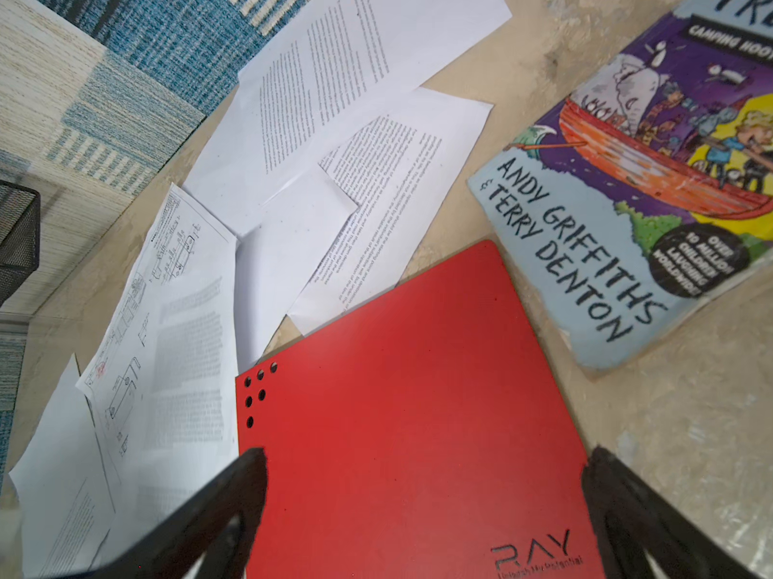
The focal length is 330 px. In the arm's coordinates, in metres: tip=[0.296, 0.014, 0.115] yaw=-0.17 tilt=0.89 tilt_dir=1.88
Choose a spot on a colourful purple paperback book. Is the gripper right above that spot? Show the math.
Colourful purple paperback book: pixel (671, 175)
Spot straight below the gripper: (513, 434)
Gap right in the image: about 0.087 m
Gap up in the image: about 0.107 m
Image right, in the arm's axes = (cos(yaw), sin(yaw)) = (cos(-0.17), sin(-0.17)) = (0.986, -0.169)
Image up, in the arm's axes = (-sin(yaw), cos(yaw)) = (0.169, 0.986)
Move = gap right * image right + gap up * image up = 0.087 * (0.986, -0.169) + 0.107 * (0.169, 0.986) = (0.104, 0.091) m
Goal = tip + move = (0.296, 0.014) + (0.104, 0.091) = (0.400, 0.105) m
Distance to move = sqrt(0.104^2 + 0.091^2) = 0.138 m
Lined up (within 0.02 m)? 0.138 >= 0.02, so no
